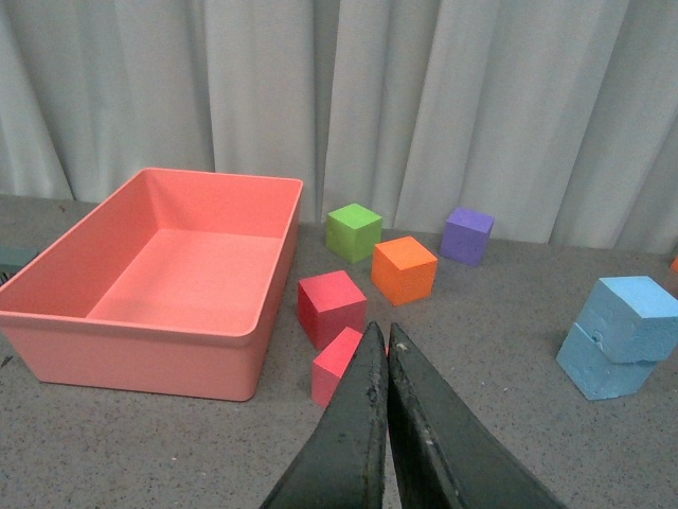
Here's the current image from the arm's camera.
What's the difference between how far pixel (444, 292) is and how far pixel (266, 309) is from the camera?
178 mm

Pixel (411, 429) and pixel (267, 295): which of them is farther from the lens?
Pixel (267, 295)

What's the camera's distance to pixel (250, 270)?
598 mm

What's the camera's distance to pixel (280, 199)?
641 mm

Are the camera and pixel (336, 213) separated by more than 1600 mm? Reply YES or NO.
NO

